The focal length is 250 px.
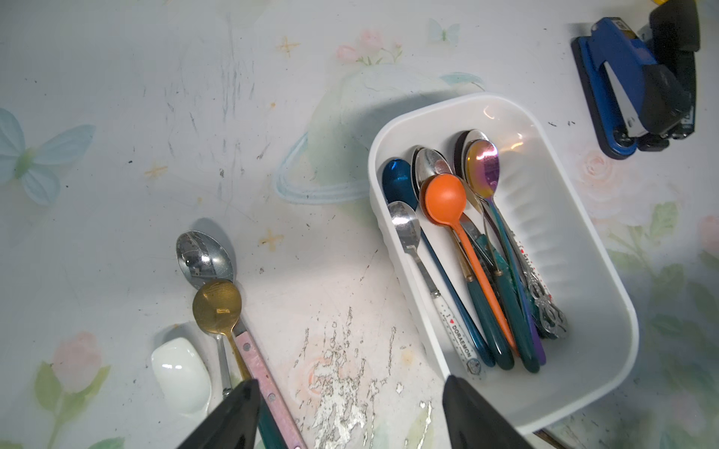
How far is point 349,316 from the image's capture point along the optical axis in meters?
0.24

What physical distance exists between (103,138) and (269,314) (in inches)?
9.65

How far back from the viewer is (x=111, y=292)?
233mm

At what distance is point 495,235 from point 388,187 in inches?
4.81

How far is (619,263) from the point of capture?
0.905 feet

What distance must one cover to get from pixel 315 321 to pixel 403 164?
0.17m

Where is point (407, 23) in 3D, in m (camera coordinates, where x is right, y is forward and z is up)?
(0.070, 0.317, 0.253)

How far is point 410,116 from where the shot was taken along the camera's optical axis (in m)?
0.22

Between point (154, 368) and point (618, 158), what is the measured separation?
52.3 centimetres

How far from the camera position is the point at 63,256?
236mm

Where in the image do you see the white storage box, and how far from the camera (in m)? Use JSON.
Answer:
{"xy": [576, 271], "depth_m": 0.226}

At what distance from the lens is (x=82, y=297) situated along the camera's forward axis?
23.1 cm

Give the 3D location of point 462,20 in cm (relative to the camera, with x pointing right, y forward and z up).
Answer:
(14.1, 32.4, 26.2)

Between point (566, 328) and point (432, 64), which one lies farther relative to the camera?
point (432, 64)

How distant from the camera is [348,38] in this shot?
1.006 feet

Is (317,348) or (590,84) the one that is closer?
(317,348)

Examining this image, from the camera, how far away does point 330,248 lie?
0.26m

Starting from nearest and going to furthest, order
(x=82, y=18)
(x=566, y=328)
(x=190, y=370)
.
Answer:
(x=190, y=370) < (x=566, y=328) < (x=82, y=18)
